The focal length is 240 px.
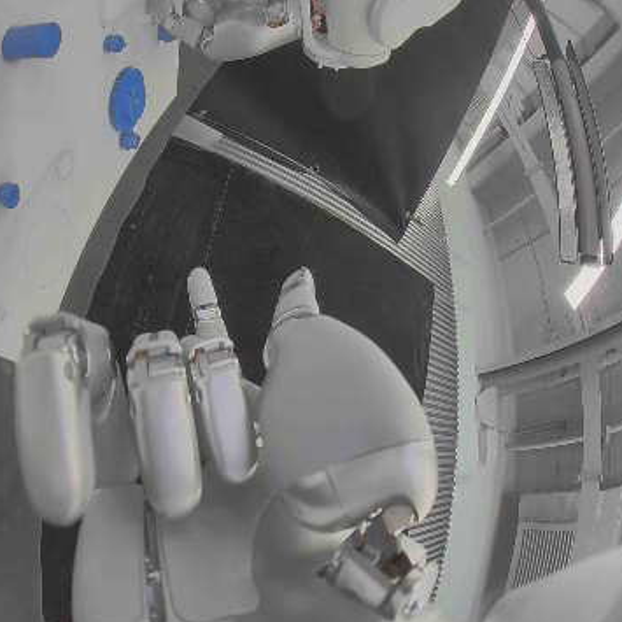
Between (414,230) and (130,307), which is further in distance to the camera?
(414,230)

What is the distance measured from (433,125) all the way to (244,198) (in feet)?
2.803

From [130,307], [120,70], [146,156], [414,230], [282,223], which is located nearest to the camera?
[120,70]

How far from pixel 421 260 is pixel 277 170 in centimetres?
87.9

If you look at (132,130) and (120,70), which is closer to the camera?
(120,70)

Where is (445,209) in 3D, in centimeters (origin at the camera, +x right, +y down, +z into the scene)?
(108.6, -62.9, 166.9)

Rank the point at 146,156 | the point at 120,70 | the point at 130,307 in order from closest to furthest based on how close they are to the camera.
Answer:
the point at 120,70 → the point at 146,156 → the point at 130,307

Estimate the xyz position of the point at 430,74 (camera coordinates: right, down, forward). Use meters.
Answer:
(0.506, -0.740, 0.707)

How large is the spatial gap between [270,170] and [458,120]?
0.869 metres

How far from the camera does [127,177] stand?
9.62 inches

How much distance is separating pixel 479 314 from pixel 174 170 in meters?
1.995

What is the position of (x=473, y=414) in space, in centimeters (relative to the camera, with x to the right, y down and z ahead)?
(100.4, 49.5, 122.2)

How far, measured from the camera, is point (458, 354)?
124.1 cm

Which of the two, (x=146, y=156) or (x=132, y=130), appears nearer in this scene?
(x=132, y=130)

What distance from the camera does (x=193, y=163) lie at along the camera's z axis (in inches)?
31.70

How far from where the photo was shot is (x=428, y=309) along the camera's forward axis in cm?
116.7

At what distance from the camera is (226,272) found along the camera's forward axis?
78.1 centimetres

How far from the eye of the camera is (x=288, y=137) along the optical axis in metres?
0.928

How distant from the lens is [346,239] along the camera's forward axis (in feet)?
3.346

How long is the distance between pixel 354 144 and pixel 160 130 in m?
0.858

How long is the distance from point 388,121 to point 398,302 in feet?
2.104

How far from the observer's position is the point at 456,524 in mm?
1032

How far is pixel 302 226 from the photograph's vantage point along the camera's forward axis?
0.940 m
